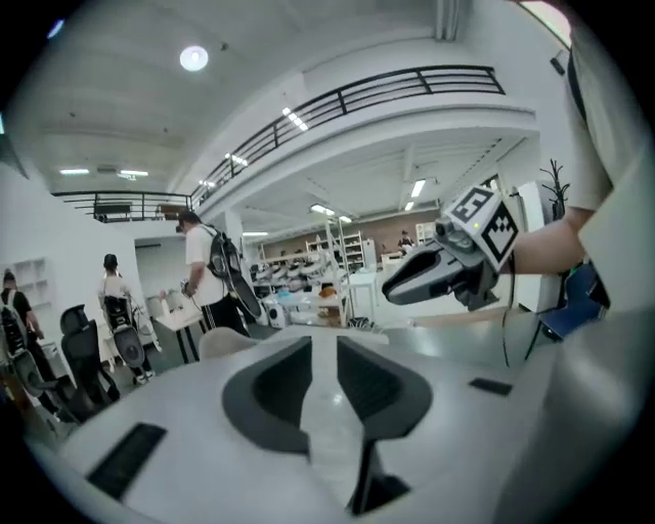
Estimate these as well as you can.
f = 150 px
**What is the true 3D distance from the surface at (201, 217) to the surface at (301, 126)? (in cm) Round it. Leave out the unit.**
325

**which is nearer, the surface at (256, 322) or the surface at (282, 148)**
surface at (282, 148)

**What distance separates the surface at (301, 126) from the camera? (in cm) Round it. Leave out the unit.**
212

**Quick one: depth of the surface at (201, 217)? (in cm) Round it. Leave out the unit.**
326

